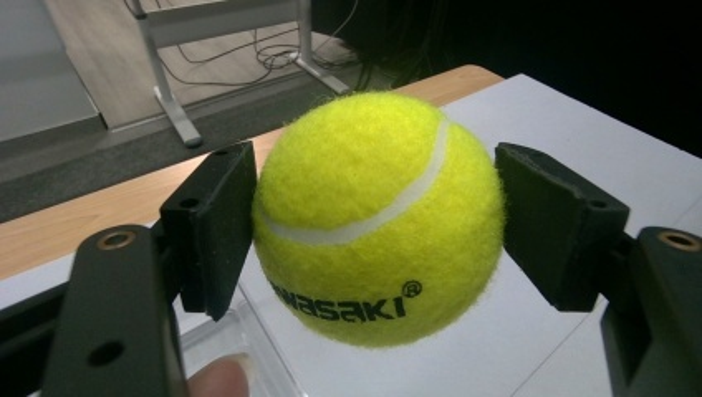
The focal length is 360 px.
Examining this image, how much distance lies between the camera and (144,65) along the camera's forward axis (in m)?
2.039

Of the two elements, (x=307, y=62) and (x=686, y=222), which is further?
(x=307, y=62)

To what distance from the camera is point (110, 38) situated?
89.03 inches

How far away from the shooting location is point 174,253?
0.244 ft

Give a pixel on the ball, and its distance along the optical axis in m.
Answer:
[376, 217], 0.064 m

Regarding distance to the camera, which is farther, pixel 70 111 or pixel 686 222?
pixel 70 111

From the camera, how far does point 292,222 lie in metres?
0.070

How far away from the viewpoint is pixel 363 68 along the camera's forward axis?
2086mm

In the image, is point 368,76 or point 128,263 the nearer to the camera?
point 128,263

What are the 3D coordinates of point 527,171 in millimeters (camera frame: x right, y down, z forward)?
(43, -7, 88)

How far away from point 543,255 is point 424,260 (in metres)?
0.035

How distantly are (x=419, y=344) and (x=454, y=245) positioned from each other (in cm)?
22.9

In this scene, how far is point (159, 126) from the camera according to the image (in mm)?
1630

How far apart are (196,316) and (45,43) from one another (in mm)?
1648

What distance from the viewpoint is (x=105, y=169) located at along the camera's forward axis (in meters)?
1.411

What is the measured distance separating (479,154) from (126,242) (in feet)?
0.245

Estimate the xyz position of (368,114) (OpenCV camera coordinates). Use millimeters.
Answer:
(4, -17, 73)

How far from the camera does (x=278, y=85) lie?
6.407 ft
